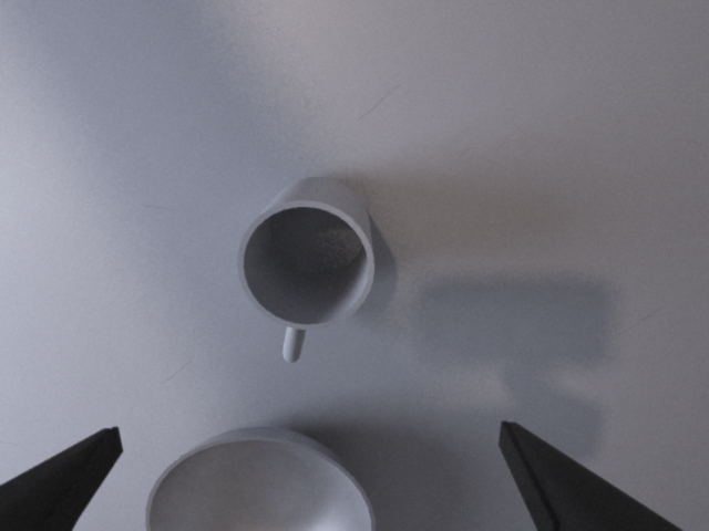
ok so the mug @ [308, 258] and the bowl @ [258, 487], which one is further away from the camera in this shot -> the bowl
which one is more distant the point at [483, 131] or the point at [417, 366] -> the point at [417, 366]
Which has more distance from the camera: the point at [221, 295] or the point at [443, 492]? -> the point at [443, 492]
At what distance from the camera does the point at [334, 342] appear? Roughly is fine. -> 32 centimetres
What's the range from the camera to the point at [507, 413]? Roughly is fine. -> 34 centimetres
